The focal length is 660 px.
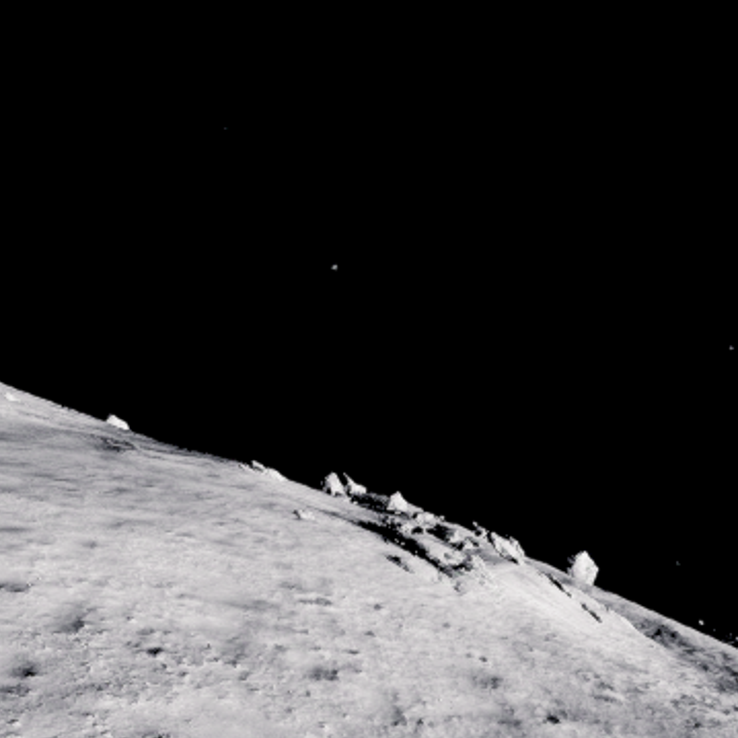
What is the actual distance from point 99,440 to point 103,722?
16.3 meters

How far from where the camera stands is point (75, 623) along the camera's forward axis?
23.4 ft

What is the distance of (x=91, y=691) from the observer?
19.1 feet

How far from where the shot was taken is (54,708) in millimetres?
5302

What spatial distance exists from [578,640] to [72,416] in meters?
18.8

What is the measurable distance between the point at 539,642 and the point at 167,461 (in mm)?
11715

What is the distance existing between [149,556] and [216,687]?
3.87 meters

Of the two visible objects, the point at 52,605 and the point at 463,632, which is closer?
the point at 52,605

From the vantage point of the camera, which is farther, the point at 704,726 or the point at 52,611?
the point at 704,726

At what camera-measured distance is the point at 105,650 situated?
6804mm

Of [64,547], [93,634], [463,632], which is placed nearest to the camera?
[93,634]

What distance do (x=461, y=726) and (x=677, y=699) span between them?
9332 mm

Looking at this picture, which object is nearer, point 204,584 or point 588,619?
point 204,584

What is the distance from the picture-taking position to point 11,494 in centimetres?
1098

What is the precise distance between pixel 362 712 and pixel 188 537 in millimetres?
5352

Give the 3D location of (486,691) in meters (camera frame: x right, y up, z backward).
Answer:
(1.77, -5.11, -10.45)

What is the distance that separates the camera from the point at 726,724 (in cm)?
1500

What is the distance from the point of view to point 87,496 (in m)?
12.5

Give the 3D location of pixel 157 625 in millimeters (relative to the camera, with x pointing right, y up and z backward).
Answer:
(-2706, -3286, -7948)

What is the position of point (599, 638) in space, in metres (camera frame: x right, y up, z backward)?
(6.52, -7.91, -19.75)

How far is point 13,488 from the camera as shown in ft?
37.3

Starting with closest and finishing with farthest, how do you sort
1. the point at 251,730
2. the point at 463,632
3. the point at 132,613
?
the point at 251,730, the point at 132,613, the point at 463,632

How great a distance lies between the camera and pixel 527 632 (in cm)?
1506
